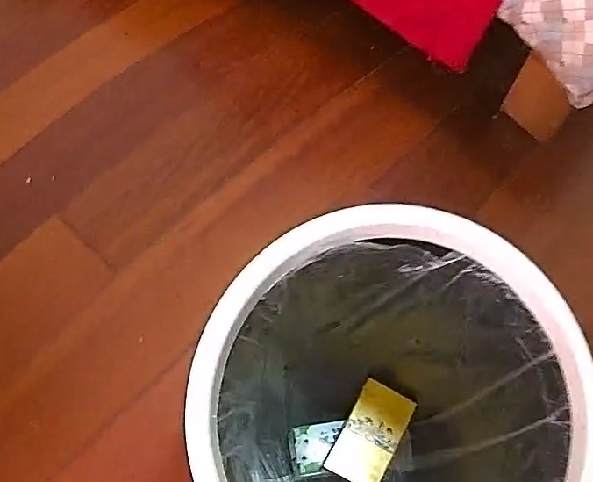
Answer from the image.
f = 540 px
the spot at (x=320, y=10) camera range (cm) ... 78.8
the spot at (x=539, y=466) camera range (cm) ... 29.7
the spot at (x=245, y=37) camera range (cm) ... 74.3
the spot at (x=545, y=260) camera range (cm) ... 62.6
